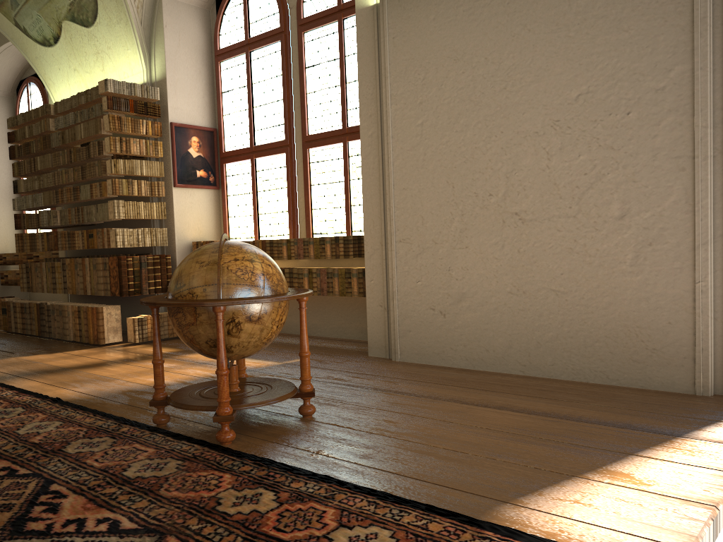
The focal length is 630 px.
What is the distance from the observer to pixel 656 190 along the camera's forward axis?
5163 mm

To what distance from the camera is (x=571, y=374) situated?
18.8ft

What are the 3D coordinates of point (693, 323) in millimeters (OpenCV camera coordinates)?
(2682, 324, 5053)

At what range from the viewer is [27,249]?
11.1 meters

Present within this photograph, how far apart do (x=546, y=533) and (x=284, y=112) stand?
301 inches

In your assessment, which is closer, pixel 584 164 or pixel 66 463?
pixel 66 463

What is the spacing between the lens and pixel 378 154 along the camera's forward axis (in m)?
7.10

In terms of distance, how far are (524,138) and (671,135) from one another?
4.21 feet

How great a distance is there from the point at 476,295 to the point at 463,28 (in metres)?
2.65

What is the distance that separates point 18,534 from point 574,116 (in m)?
5.11

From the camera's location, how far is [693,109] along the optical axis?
495 centimetres

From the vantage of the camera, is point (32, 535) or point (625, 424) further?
point (625, 424)

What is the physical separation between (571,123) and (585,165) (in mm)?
399

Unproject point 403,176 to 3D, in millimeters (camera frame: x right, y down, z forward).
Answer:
(456, -1159, 6793)

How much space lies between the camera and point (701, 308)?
5009 mm

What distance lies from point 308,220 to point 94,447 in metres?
5.35

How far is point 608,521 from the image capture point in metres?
2.88

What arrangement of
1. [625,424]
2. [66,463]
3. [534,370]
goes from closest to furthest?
[66,463]
[625,424]
[534,370]

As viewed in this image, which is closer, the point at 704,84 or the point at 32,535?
the point at 32,535

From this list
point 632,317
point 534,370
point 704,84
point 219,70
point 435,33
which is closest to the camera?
point 704,84

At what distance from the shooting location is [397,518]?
2.94m

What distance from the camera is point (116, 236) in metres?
9.06

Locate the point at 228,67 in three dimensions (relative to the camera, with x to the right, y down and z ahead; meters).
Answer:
(-2.14, -3.47, 10.05)
